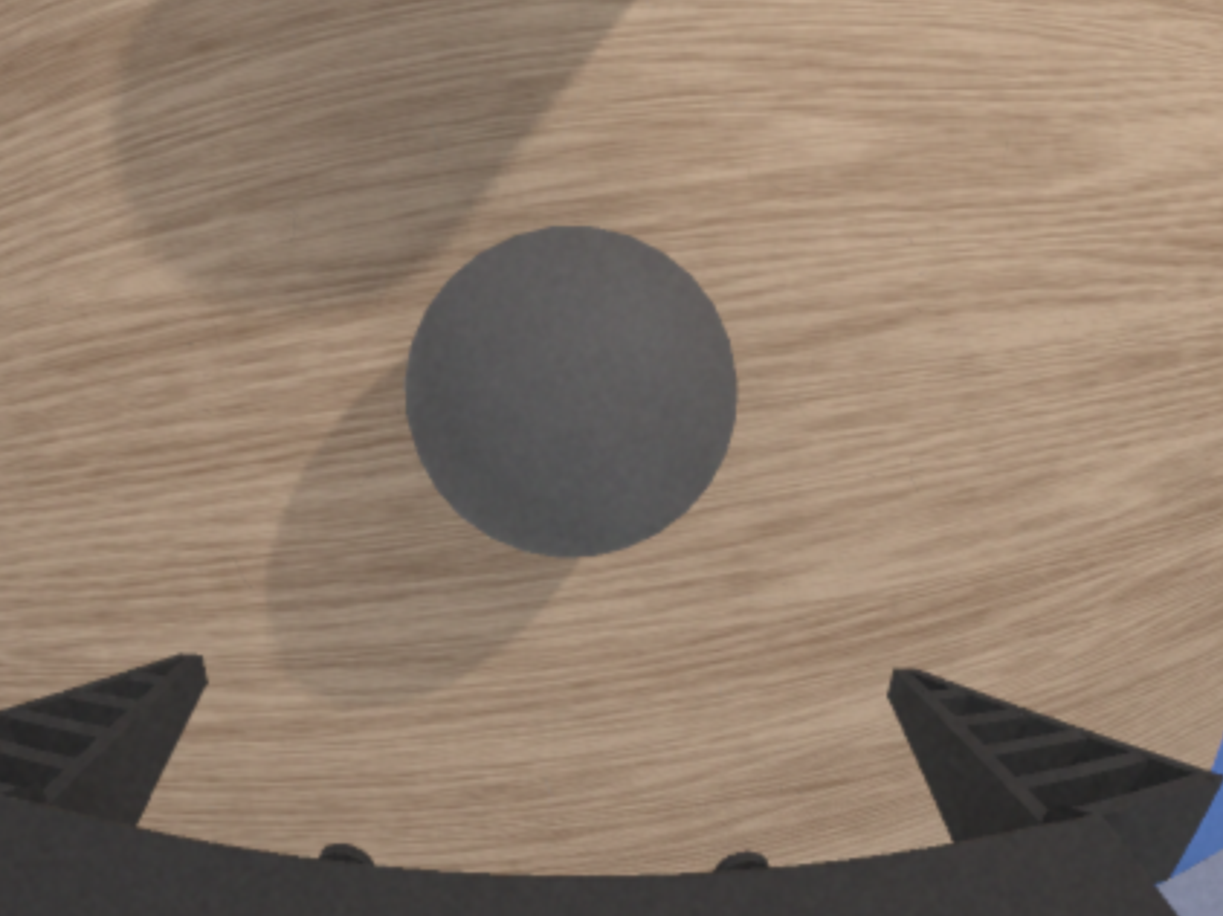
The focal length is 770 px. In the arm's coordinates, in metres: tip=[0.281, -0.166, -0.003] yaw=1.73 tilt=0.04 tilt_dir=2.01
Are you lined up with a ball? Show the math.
Ball: at (572, 392)
Where the gripper would land: (538, 493)
Gap right in the picture ≈ 0.004 m
Gap up in the picture ≈ 0.041 m
Picture right, in the arm's axes = (cos(yaw), sin(yaw)) = (cos(1.73), sin(1.73)) = (-0.159, 0.987)
Picture up, in the arm's axes = (-sin(yaw), cos(yaw)) = (-0.987, -0.159)
Move = gap right × picture right + gap up × picture up = 0.004 × (-0.159, 0.987) + 0.041 × (-0.987, -0.159) = (-0.041, -0.003) m
Goal = tip + move = (0.281, -0.166) + (-0.041, -0.003) = (0.240, -0.169) m
Length of the move = √((-0.041)² + (-0.003)²) = 0.041 m
Lined up (within 0.02 m)? 0.041 ≥ 0.02, so no
